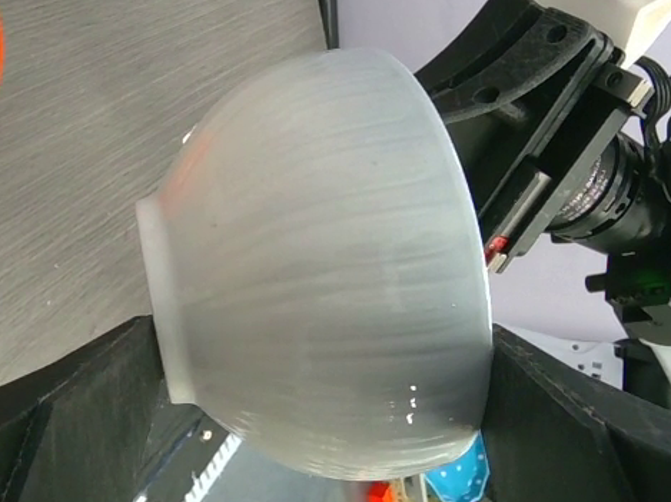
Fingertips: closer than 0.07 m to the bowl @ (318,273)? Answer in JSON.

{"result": true}

